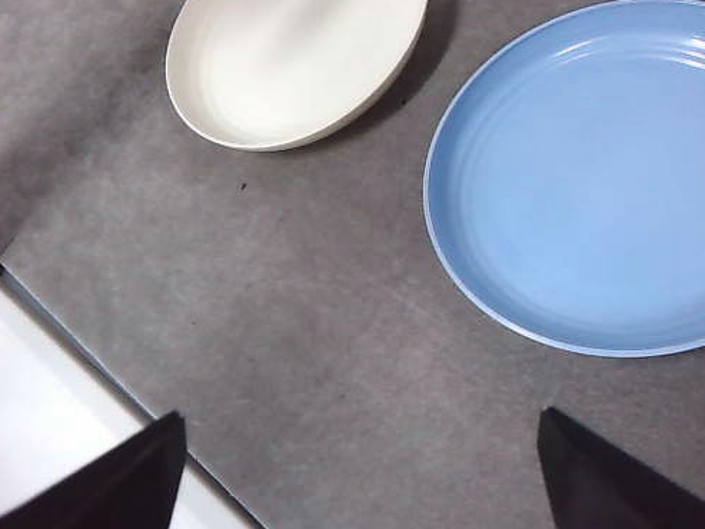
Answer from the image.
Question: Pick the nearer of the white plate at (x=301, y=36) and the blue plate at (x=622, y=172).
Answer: The blue plate is closest.

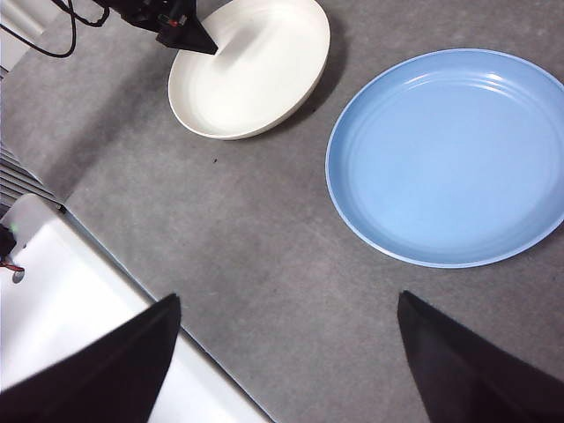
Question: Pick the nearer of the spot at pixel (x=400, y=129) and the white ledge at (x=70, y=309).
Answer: The spot at pixel (x=400, y=129) is closest.

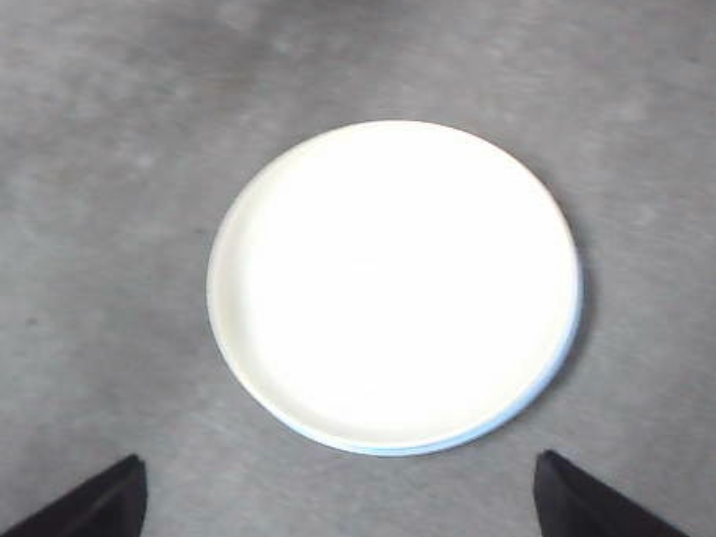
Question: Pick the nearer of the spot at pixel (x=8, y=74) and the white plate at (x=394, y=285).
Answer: The white plate at (x=394, y=285) is closest.

